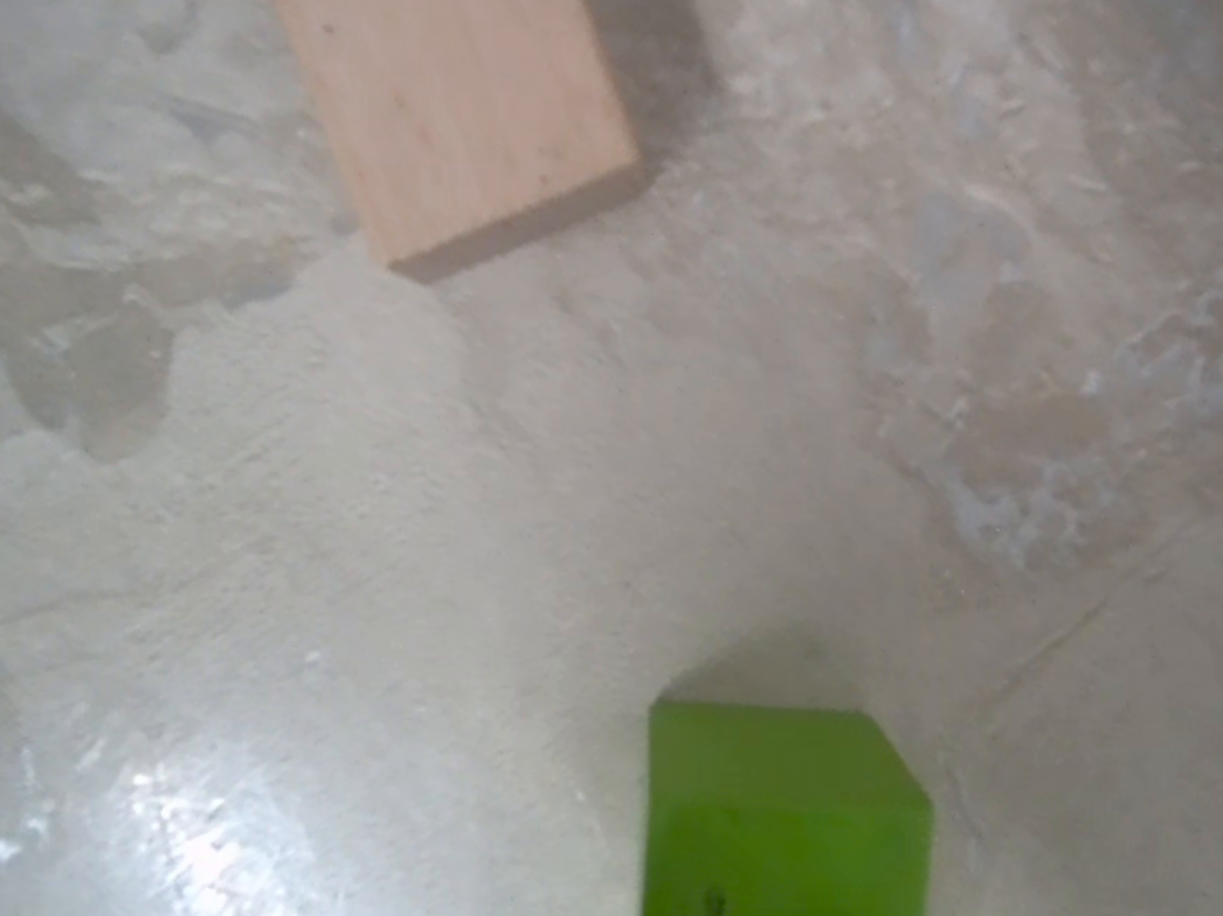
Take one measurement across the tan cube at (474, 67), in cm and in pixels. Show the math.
Actual size ≈ 2.9 cm
Edges: (322, 128), (591, 21)
Size in pixels = √((591 − 322)² + (128 − 21)²) = 289 px
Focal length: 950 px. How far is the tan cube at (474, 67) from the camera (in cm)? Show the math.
Depth = focal length × actual size / size in pixels = 950 × 2.9 / 289 = 9.5 cm
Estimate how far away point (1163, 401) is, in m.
0.124
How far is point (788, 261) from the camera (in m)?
0.119
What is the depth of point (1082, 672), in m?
0.127
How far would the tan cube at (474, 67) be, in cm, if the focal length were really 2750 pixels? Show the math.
Depth = focal length × actual size / size in pixels = 2750 × 2.9 / 289 = 27.6 cm
